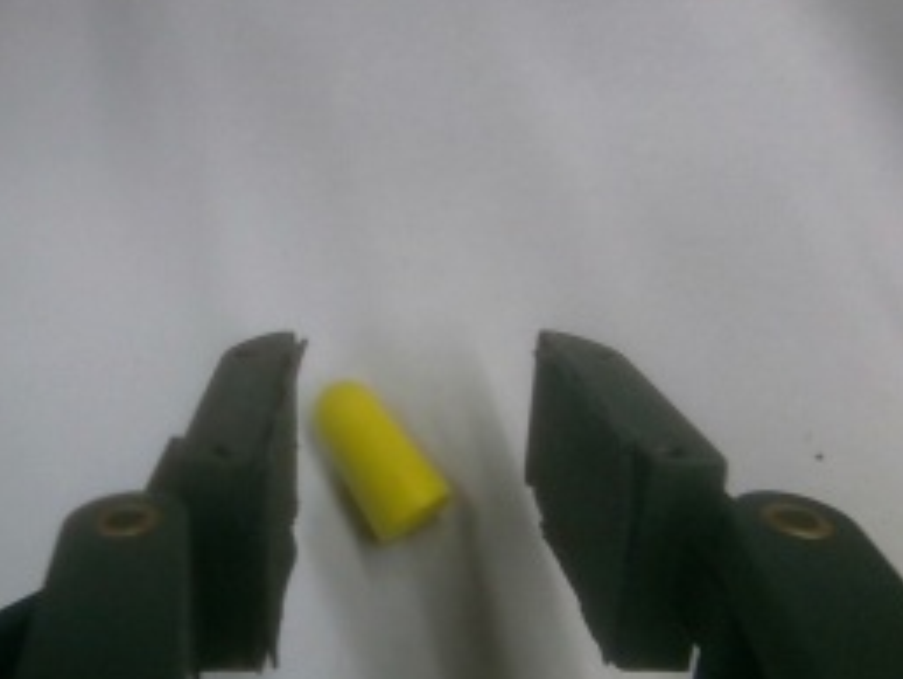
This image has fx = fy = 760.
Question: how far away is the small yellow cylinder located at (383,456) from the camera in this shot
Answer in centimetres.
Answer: Close to 11.4 cm.

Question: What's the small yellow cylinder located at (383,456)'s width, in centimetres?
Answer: That'd be about 1.1 cm.

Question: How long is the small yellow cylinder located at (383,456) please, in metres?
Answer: 0.026 m, roughly.

